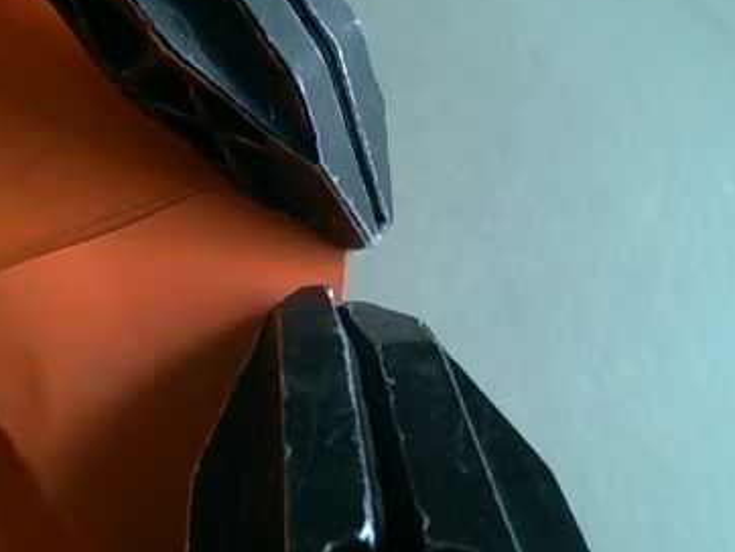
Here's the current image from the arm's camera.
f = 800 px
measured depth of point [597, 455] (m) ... 0.113
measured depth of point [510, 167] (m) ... 0.136
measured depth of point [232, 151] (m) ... 0.105
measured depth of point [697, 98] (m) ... 0.169
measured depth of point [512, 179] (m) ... 0.135
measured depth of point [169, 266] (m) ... 0.102
